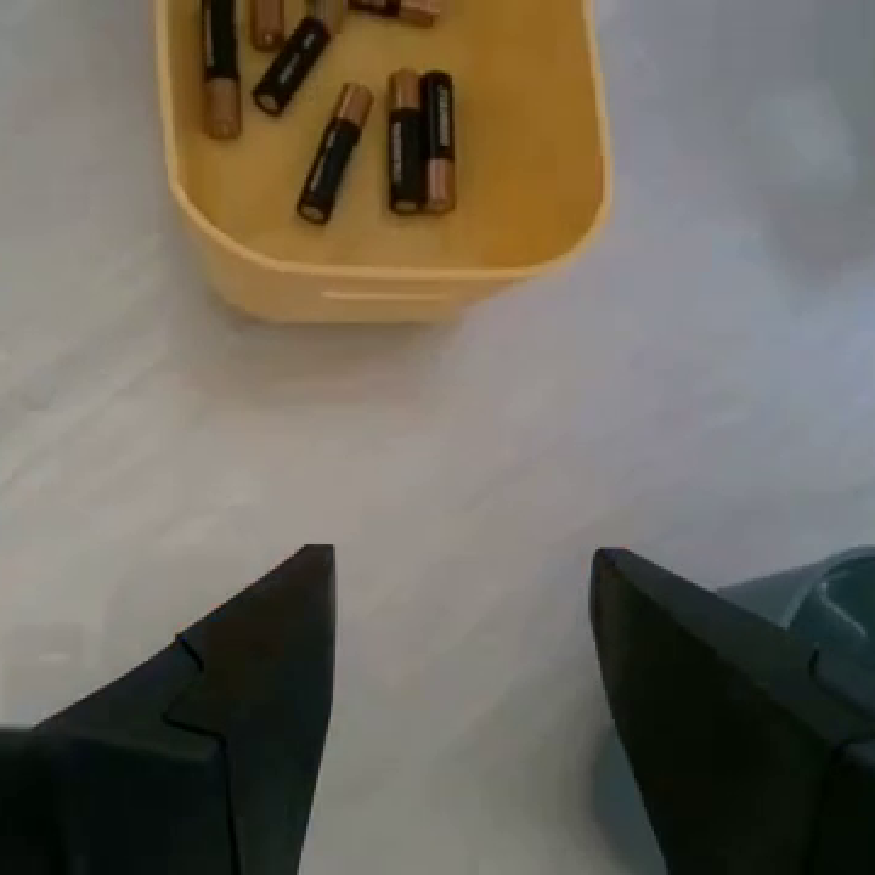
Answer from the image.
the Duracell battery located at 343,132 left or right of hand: left
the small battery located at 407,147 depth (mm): 235
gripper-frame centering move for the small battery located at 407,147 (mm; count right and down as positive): (1, -59)
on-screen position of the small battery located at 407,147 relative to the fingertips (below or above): above
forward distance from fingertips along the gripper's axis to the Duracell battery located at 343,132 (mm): 150
